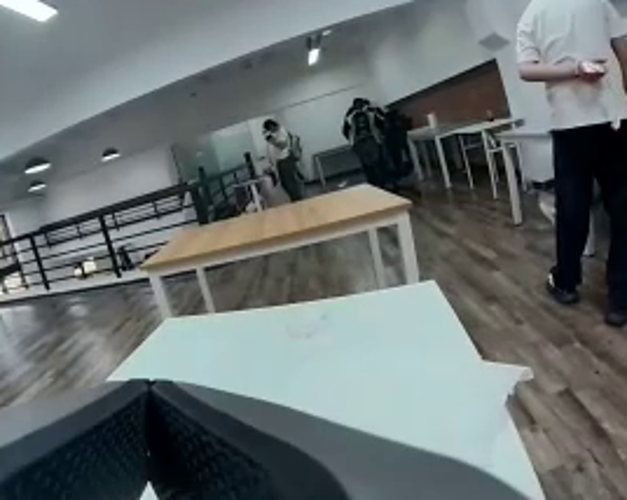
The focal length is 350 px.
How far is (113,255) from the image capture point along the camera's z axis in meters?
3.594

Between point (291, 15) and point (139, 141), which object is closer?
point (291, 15)

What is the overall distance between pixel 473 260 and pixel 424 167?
3.091 meters

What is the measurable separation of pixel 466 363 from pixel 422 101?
5442 mm

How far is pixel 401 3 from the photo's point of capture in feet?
9.680

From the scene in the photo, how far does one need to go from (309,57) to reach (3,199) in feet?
15.732

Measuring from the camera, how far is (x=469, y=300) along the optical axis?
80.88 inches

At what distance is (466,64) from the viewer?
3.848 meters

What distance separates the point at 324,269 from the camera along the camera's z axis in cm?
295.0

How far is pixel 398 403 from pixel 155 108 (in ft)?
15.421

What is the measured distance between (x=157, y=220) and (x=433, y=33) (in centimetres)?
409.9

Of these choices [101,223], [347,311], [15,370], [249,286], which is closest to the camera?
[347,311]

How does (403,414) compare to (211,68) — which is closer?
(403,414)

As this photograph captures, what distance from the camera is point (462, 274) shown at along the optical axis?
7.707 feet

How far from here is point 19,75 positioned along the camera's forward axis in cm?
273.7

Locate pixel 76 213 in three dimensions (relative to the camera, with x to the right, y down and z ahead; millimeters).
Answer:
(-3153, -472, 4004)

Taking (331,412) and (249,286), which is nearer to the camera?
(331,412)

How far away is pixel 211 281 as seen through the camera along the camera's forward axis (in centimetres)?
319.1

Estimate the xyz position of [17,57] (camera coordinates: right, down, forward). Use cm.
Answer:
(-315.7, -226.6, 265.9)

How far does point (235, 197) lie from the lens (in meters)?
4.566

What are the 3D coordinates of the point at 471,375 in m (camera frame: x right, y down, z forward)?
(0.185, 0.139, 0.418)

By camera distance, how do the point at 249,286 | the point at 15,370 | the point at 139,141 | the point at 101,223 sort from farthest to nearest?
the point at 139,141 → the point at 101,223 → the point at 249,286 → the point at 15,370

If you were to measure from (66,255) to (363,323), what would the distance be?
14.504ft
